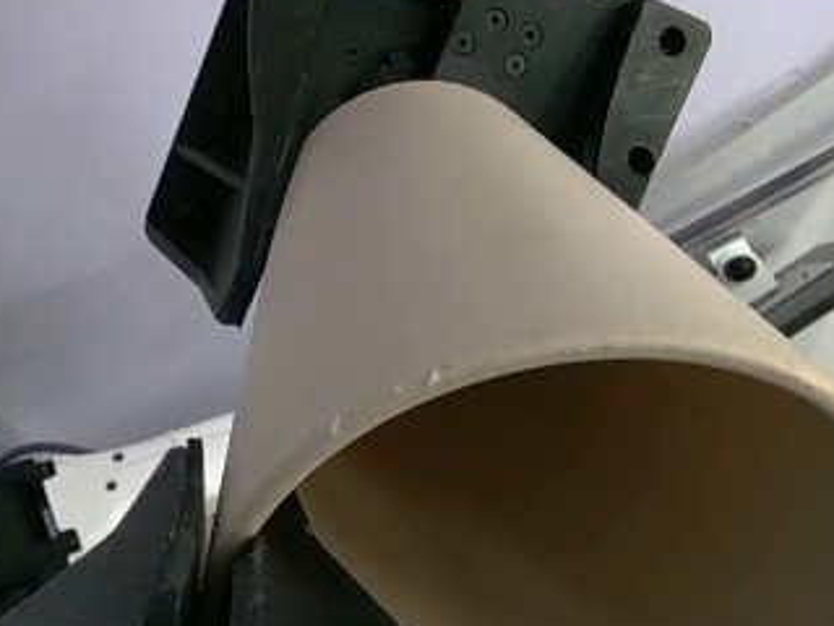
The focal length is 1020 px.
Euclidean distance, fingertips → the plain tan brown cup at (553,447)? Answer: 7.1cm
